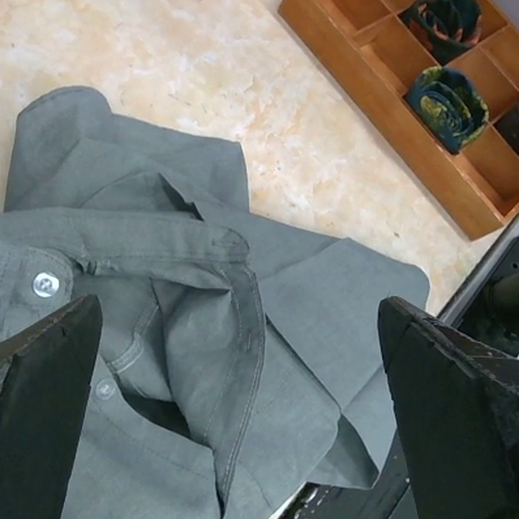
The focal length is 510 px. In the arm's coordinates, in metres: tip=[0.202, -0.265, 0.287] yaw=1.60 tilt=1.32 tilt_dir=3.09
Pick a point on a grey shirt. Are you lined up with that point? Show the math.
Grey shirt: at (205, 309)
Spot straight below the gripper: (145, 402)
Gap right in the picture ≈ 0.037 m
Gap up in the picture ≈ 0.066 m
Picture right, in the arm's axes = (cos(yaw), sin(yaw)) = (cos(1.60), sin(1.60)) = (-0.029, 1.000)
Picture up, in the arm's axes = (-sin(yaw), cos(yaw)) = (-1.000, -0.029)
Move = gap right × picture right + gap up × picture up = 0.037 × (-0.029, 1.000) + 0.066 × (-1.000, -0.029) = (-0.067, 0.035) m
New position = tip + move = (0.202, -0.265) + (-0.067, 0.035) = (0.135, -0.230) m
Length of the move = √((-0.067)² + 0.035²) = 0.076 m
Lined up (within 0.02 m)? 0.076 ≥ 0.02, so no
